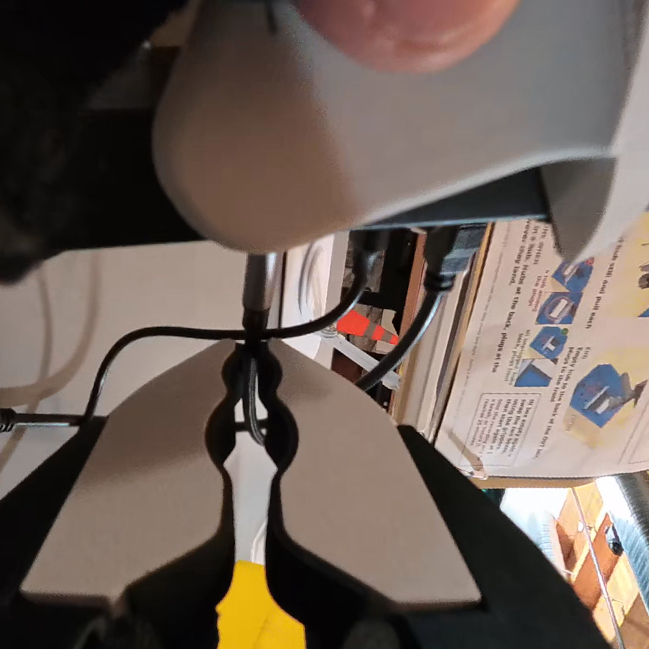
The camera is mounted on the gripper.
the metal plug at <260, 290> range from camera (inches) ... 4.9
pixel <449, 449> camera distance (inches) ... 17.9
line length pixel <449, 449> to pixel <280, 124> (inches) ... 17.4
